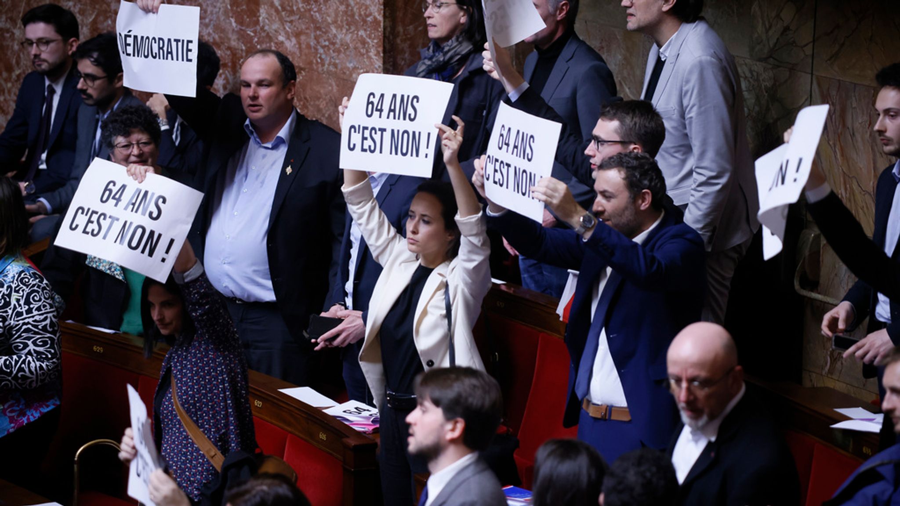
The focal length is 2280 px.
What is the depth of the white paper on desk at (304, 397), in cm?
900.8
